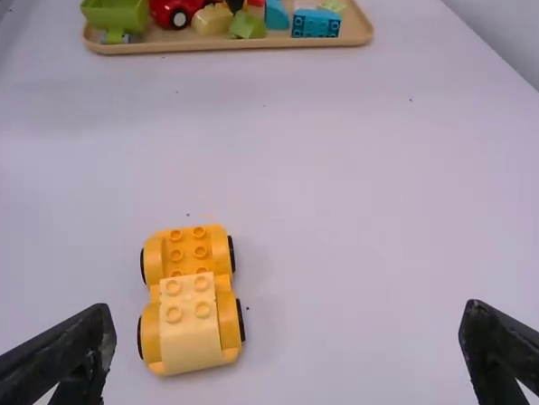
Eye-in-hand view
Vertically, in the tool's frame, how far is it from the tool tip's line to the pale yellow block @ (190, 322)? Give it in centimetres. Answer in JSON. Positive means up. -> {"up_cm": -7.8}
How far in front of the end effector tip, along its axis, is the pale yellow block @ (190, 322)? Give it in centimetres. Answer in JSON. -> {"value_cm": 7.5}
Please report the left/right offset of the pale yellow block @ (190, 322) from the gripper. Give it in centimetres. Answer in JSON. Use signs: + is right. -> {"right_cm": -5.4}
